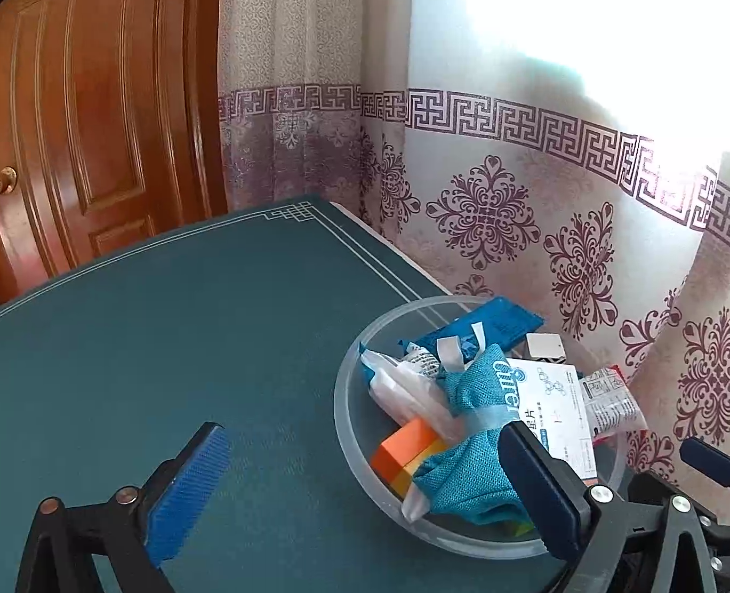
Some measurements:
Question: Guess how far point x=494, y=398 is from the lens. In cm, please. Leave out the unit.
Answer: 14.8

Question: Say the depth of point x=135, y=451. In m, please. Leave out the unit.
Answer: 0.184

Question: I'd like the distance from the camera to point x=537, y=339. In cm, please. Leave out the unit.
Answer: 23.0

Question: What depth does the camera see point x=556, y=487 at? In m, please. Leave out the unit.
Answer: 0.064

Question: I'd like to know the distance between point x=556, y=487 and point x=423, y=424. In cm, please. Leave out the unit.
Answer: 12.5

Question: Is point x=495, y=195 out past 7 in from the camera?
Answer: yes

